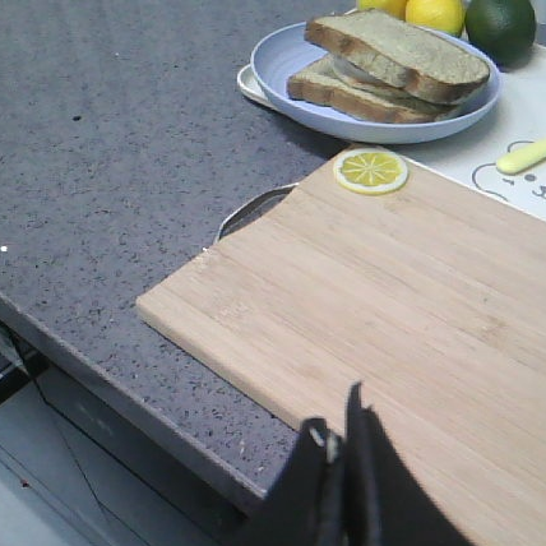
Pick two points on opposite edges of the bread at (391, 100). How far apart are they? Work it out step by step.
True size ≈ 14.0 cm
Edge pixels: (297, 72), (448, 117)
Size in pixels = √((448 - 297)² + (117 - 72)²) = 158 px
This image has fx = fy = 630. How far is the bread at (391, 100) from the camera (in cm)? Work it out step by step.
Distance = focal length · true size / size in pixels = 630 · 14.0 / 158 = 55.8 cm
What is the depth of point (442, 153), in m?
0.535
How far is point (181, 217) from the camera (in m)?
0.472
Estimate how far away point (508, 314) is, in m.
0.391
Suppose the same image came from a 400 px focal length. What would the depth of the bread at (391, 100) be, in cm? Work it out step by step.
Distance = focal length · true size / size in pixels = 400 · 14.0 / 158 = 35.4 cm
